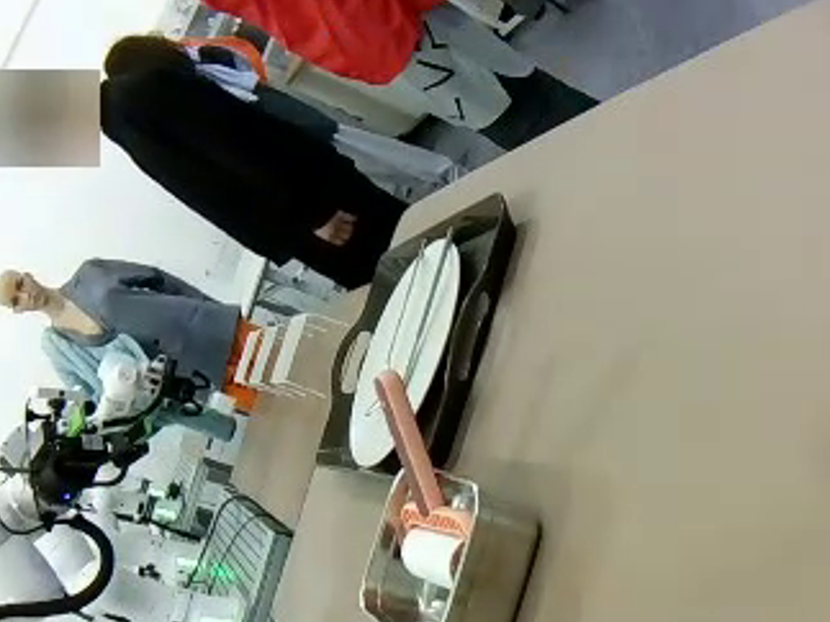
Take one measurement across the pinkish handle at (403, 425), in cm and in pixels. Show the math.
Real size ≈ 10.6 cm
Edges: (384, 371), (432, 509)
Size in pixels = √((432 - 384)² + (509 - 371)²) = 146 px
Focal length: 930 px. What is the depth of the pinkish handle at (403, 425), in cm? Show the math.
Depth = focal length · real size / size in pixels = 930 · 10.6 / 146 = 67.5 cm
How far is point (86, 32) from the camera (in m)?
4.001
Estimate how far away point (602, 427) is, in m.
0.606
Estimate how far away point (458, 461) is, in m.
0.794
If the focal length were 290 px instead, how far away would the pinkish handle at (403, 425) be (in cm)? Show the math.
Depth = focal length · real size / size in pixels = 290 · 10.6 / 146 = 21.1 cm
